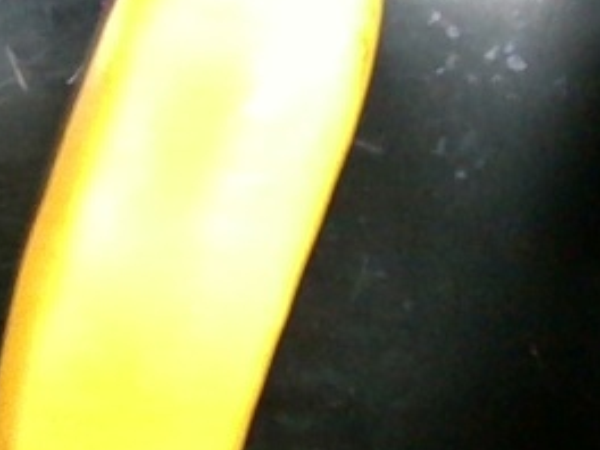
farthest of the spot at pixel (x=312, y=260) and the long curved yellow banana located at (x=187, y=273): spot at pixel (x=312, y=260)
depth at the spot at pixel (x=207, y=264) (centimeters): 11
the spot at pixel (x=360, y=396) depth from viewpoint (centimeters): 16
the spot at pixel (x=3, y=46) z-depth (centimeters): 13
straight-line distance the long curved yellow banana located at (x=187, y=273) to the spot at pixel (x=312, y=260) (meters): 0.04
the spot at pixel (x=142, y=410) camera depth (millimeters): 114
